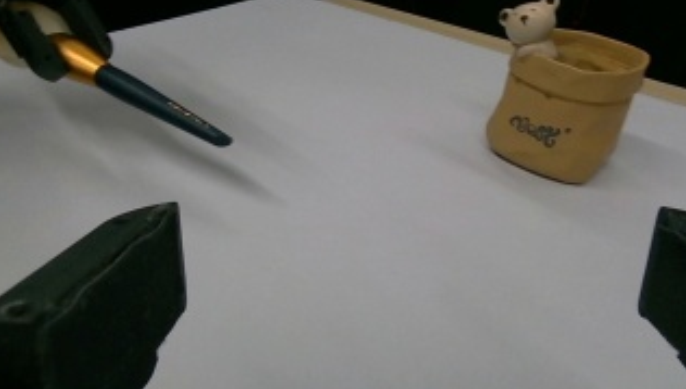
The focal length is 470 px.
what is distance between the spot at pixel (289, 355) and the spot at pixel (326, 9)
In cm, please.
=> It's about 51.4 cm.
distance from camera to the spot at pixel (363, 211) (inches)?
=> Approximately 11.0 in.
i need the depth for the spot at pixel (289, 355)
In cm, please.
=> About 20.5 cm.
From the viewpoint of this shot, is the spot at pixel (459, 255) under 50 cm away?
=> yes
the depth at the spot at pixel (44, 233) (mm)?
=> 276 mm or so.
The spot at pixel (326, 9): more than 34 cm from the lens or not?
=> yes
